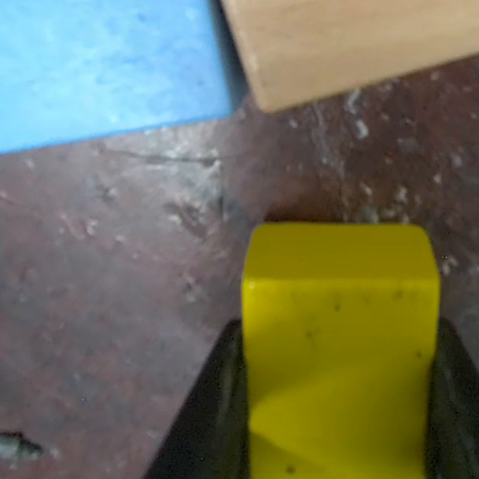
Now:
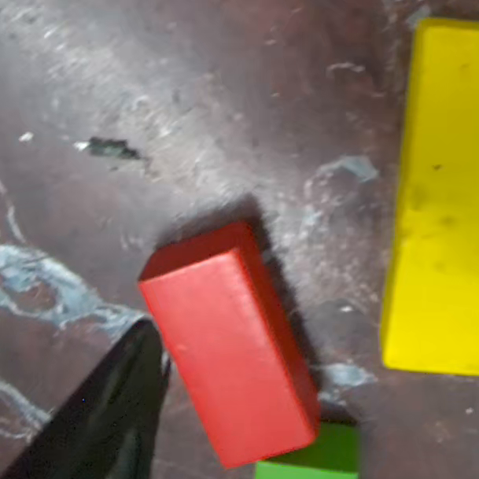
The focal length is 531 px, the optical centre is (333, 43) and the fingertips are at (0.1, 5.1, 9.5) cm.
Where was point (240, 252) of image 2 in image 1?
out of view
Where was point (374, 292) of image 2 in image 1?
out of view
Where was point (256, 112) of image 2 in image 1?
[188, 386]
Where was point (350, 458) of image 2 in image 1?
out of view
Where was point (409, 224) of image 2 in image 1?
out of view
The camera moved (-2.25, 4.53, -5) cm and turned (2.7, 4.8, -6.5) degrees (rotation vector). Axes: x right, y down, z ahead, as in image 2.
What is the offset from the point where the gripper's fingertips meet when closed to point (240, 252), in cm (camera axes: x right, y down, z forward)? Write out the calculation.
Same point in image 1: out of view, so can't triangulate
Depth by eye ≈ 14.2 cm
Right of the camera ≈ -2.5 cm
Down from the camera ≈ 5.2 cm
From the fingertips = (right, down, depth) − fingertips = (-2.5, 5.2, 14.2) − (0.1, 5.1, 9.5) = (-2.6, 0.1, 4.7) cm
Would the fingertips close on that exact spot? no
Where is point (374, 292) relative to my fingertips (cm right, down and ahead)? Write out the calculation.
Same point in image 1: out of view, so can't triangulate
Depth by eye ≈ 15.9 cm
Right of the camera ≈ 1.2 cm
Down from the camera ≈ 7.0 cm
From the fingertips = (right, down, depth) − fingertips = (1.2, 7.0, 15.9) − (0.1, 5.1, 9.5) = (1.1, 1.9, 6.4) cm
Would the fingertips close on that exact spot? no
